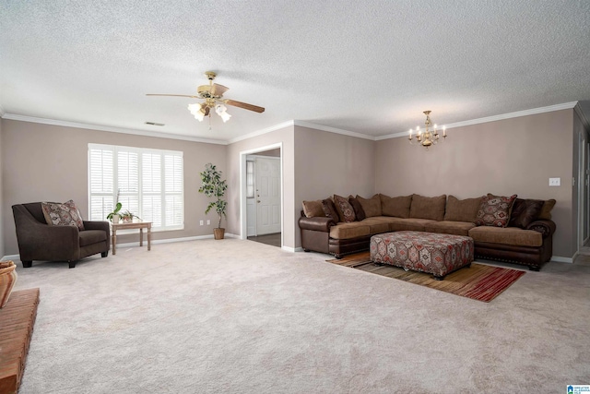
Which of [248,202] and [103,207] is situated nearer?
[103,207]

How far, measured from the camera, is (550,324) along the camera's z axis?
98.5 inches

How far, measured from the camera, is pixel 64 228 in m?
4.51

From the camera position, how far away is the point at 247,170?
7855 mm

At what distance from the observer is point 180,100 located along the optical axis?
4398mm

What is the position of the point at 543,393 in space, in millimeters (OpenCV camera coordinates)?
(1377, 1088, 1655)

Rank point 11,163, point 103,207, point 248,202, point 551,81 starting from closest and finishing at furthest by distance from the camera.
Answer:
point 551,81 < point 11,163 < point 103,207 < point 248,202

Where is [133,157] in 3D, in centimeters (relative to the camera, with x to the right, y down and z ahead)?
(-349, -86, 645)

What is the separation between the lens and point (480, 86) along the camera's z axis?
391cm

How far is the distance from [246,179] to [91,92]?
4.06 m

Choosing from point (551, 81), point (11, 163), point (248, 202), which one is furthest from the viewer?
point (248, 202)

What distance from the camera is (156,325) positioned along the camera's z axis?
8.39 feet

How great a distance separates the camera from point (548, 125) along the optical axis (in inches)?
194

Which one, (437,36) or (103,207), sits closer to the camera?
(437,36)

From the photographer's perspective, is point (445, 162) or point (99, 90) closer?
point (99, 90)

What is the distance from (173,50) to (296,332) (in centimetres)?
279

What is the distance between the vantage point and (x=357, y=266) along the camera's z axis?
455 cm

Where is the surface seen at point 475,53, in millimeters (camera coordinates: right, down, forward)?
(1796, -1433, 2977)

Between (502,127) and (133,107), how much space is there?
641 centimetres

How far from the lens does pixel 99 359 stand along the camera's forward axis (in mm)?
2027

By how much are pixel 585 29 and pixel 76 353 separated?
4.75 meters

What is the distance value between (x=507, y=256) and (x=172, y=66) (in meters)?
5.15

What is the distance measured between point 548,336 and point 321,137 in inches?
190
